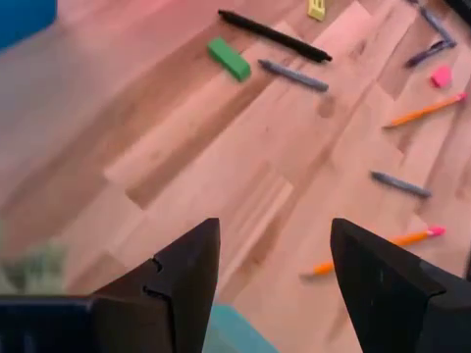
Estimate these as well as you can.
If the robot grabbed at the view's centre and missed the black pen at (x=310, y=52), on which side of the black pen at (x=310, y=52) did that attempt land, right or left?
left

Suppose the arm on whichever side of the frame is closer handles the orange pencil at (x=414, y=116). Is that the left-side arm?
no

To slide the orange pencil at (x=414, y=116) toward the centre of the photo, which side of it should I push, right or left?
right

